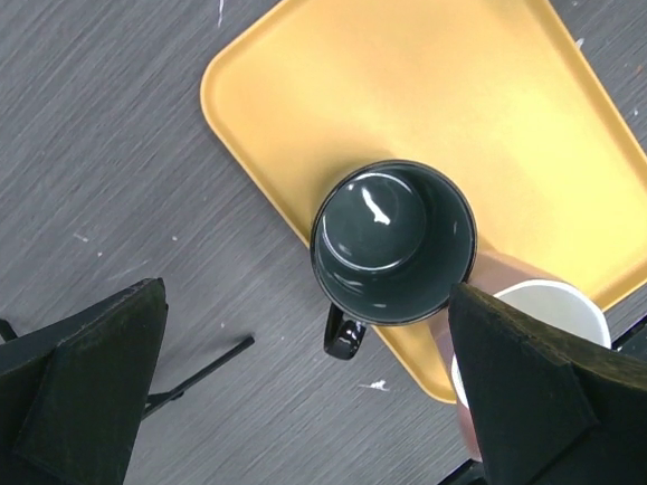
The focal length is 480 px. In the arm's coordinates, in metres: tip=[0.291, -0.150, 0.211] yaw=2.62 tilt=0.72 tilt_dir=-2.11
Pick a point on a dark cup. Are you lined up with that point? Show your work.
Dark cup: pixel (395, 226)
Where the gripper would land if lowered vertically: (306, 215)
Gap right in the picture ≈ 0.060 m
Gap up in the picture ≈ -0.007 m
Picture right, in the arm's axes = (cos(yaw), sin(yaw)) = (cos(2.62), sin(2.62)) = (-0.867, 0.498)
Picture up, in the arm's axes = (-sin(yaw), cos(yaw)) = (-0.498, -0.867)
Move = gap right × picture right + gap up × picture up = 0.060 × (-0.867, 0.498) + (-0.007) × (-0.498, -0.867) = (-0.049, 0.036) m
Goal = tip + move = (0.291, -0.150) + (-0.049, 0.036) = (0.242, -0.114) m
Length of the move = √((-0.049)² + 0.036²) = 0.061 m
Lined up (within 0.02 m)? 0.061 ≥ 0.02, so no
